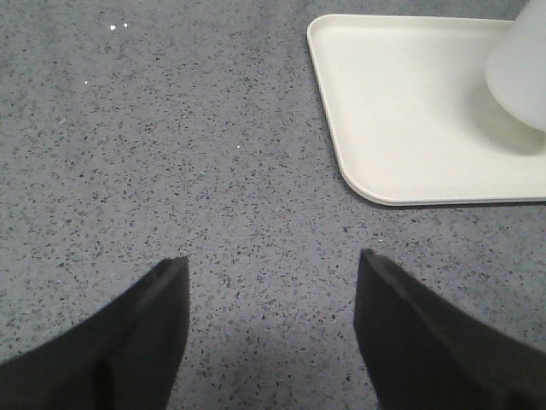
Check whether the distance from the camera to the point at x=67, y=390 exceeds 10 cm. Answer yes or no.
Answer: No.
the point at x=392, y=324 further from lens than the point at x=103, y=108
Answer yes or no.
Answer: No.
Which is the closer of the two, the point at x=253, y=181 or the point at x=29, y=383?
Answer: The point at x=29, y=383.
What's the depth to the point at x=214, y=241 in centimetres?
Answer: 26.3 cm.
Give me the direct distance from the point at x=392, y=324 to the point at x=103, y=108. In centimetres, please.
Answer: 28.8 cm.
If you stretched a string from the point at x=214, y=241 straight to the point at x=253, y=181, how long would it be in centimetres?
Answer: 5.4 cm.
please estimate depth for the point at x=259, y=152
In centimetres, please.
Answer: 31.1 cm.
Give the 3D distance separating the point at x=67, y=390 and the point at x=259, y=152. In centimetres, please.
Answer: 25.6 cm.
